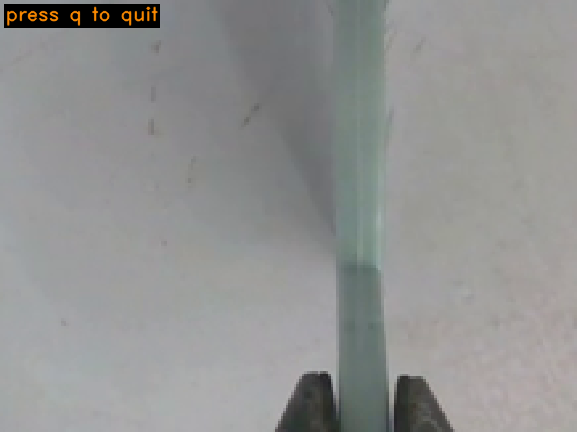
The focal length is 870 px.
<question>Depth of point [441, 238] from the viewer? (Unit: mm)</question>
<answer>The camera is 302mm from point [441, 238].</answer>
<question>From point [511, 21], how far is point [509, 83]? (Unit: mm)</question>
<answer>Looks like 20mm.</answer>
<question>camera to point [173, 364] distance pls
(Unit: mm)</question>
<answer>Depth: 325mm.</answer>
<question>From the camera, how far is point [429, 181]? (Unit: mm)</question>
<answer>Roughly 298mm from the viewpoint.</answer>
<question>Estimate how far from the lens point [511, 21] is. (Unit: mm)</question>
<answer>It's about 284mm away.</answer>
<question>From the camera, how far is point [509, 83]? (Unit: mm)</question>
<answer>Around 288mm.</answer>
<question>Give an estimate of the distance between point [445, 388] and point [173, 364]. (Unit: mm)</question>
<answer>About 101mm apart.</answer>
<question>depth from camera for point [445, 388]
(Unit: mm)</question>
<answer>The depth is 314mm.</answer>
